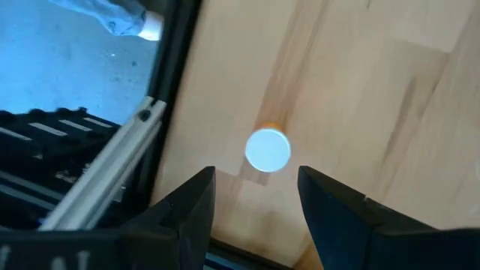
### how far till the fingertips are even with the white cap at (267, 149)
I'd say 1.4 inches.

